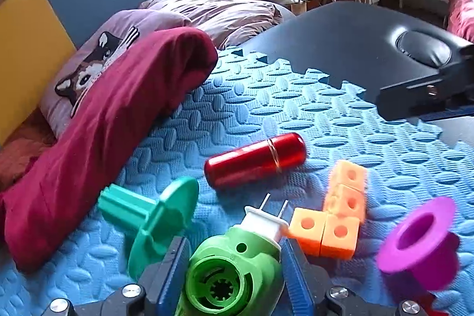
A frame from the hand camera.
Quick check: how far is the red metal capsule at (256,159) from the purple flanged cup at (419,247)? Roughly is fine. The distance is about 12 centimetres.
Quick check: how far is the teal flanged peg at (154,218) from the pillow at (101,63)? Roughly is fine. The distance is about 52 centimetres.
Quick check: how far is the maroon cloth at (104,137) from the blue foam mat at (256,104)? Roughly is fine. The distance is about 15 centimetres.
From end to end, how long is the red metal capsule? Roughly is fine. 7 centimetres end to end.
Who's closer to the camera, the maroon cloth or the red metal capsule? The red metal capsule is in front.
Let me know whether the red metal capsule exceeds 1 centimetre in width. yes
